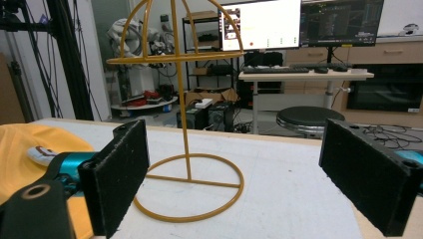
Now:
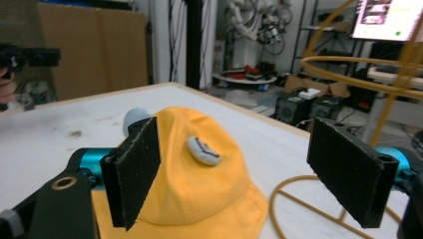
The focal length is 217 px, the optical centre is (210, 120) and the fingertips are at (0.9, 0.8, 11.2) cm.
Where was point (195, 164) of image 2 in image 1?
[37, 169]
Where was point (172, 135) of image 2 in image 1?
[3, 149]
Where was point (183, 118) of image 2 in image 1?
[20, 132]
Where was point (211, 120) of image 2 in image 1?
[60, 131]
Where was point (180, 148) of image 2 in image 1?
[18, 159]
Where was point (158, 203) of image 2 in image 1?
out of view
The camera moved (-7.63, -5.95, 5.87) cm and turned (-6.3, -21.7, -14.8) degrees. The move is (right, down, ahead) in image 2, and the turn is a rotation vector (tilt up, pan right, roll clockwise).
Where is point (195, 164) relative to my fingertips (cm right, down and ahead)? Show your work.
Same point in image 1: (37, 169)
Lens distortion: small
Without the rotation = (37, 169) rotated by (6.3, 21.7, 14.8) degrees = (142, 110)
Parallax in y = 110 - 164 = -54 px
Pixels from centre = 110 - 120 = -10 px
Depth = (focal length * move down - pixels from centre * move ahead) / parallax = (217 * (-5.95) - (-10) * 5.87) / (-54) = (-1291.15 - (-58.7)) / (-54) = -1232.45 / (-54) = 22.8 cm
Right of the camera = (x - centre x) * depth / focal length = (195 - 210) * 22.8 / 217 = -1.6 cm
Down from the camera = (y - centre y) * depth / focal length = (164 - 120) * 22.8 / 217 = 4.6 cm
Offset = (right, down, depth) - fingertips = (-1.6, 4.6, 22.8) - (0.9, 0.8, 11.2) = (-2.5, 3.8, 11.6) cm
Between the fingers? no
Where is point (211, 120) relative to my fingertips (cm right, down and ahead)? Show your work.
Same point in image 1: (60, 131)
Lens distortion: small
Without the rotation = (60, 131) rotated by (6.3, 21.7, 14.8) degrees = (163, 84)
Parallax in x = 163 - 211 = -48 px
Pixels from centre = 163 - 210 = -47 px
Depth = (focal length * move right - pixels from centre * move ahead) / parallax = (217 * (-7.63) - (-47) * 5.87) / (-48) = (-1655.71 - (-275.89)) / (-48) = -1379.82 / (-48) = 28.7 cm
Right of the camera ~ 0.0 cm
Down from the camera ~ 0.1 cm
Offset = (right, down, depth) - fingertips = (0.0, 0.1, 28.7) - (0.9, 0.8, 11.2) = (-0.9, -0.7, 17.5) cm
Between the fingers? no
